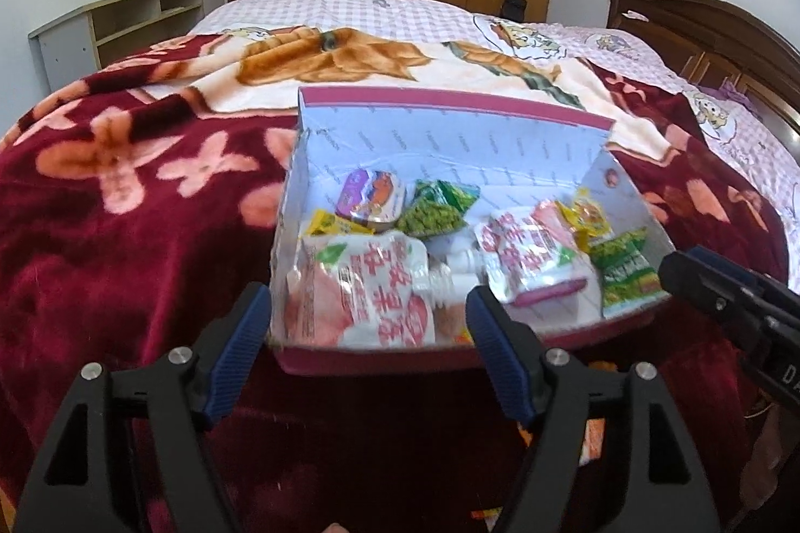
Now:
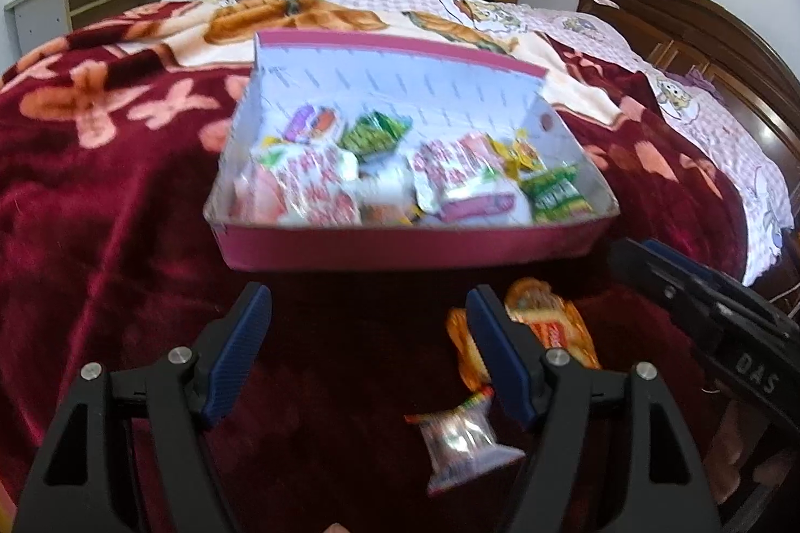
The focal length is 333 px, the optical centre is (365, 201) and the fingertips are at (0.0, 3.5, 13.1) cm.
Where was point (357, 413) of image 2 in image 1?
[424, 514]
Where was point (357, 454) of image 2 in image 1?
out of view
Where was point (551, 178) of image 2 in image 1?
[621, 247]
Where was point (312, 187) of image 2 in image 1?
[380, 293]
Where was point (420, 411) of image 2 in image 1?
[487, 507]
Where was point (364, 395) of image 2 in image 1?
[431, 495]
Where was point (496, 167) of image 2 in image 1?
[570, 246]
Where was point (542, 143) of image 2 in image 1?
[606, 200]
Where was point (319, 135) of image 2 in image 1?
[378, 210]
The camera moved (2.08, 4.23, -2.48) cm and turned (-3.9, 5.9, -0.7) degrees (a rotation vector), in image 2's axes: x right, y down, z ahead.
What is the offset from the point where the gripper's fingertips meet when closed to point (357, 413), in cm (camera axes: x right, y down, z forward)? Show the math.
Match in image 1: (424, 514)
Lens distortion: too large to triangulate
Estimated depth: about 15.4 cm
Right of the camera: about -0.5 cm
Down from the camera: about 11.5 cm
From the fingertips = (right, down, depth) - fingertips = (-0.5, 11.5, 15.4) - (0.0, 3.5, 13.1) = (-0.5, 8.0, 2.3) cm
Between the fingers? no
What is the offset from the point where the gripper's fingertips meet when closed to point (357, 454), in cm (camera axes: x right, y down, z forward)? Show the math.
Match in image 1: out of view, so can't triangulate
Estimated depth: about 13.7 cm
Right of the camera: about -0.5 cm
Down from the camera: about 13.2 cm
From the fingertips = (right, down, depth) - fingertips = (-0.5, 13.2, 13.7) - (0.0, 3.5, 13.1) = (-0.5, 9.7, 0.6) cm
Between the fingers? no
